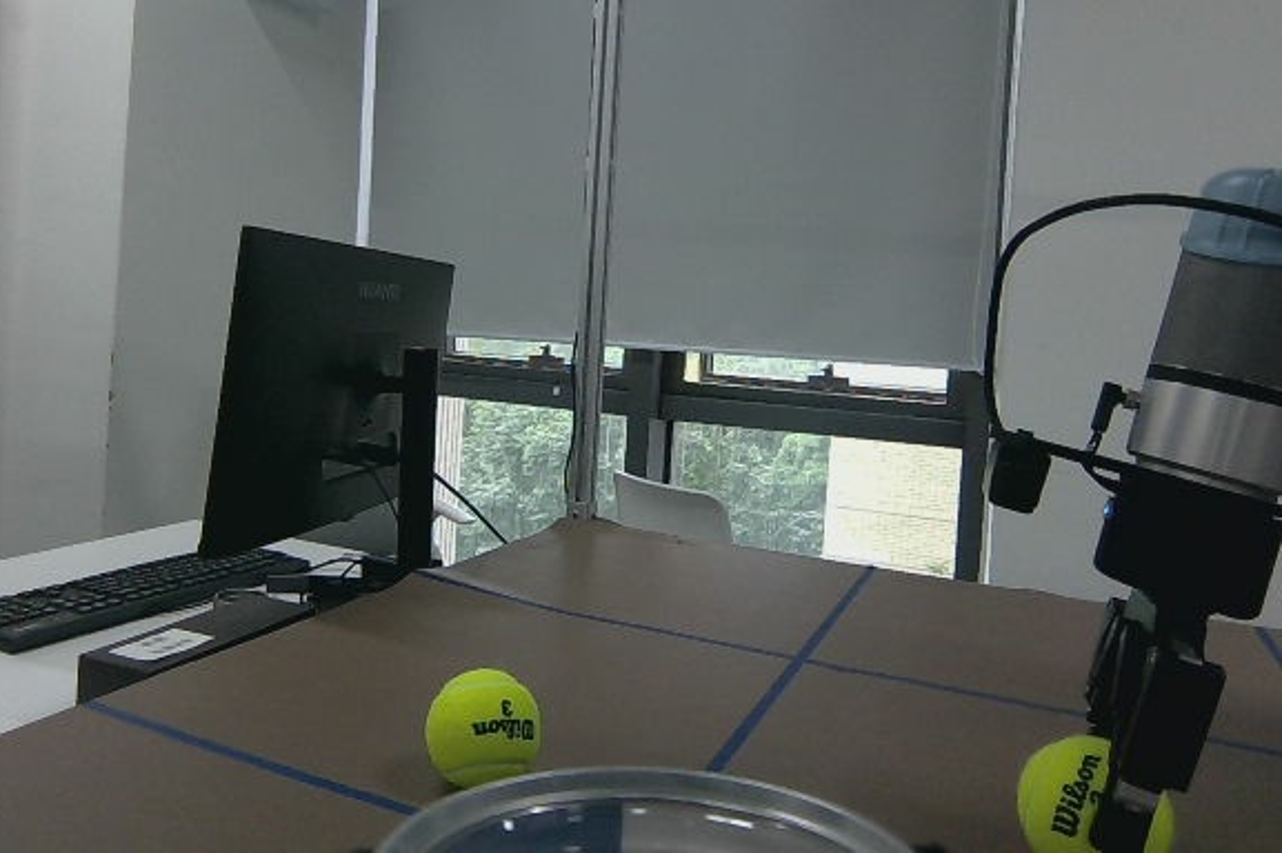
**Question:** Does the yellow-green tennis ball located at 485,718 fit in 4 inches of space side to side? Reply YES or NO.
**Answer:** YES

**Question:** The yellow-green tennis ball located at 485,718 — depth (inches)? Round it. Don't use digits.
**Answer:** Twenty-three inches

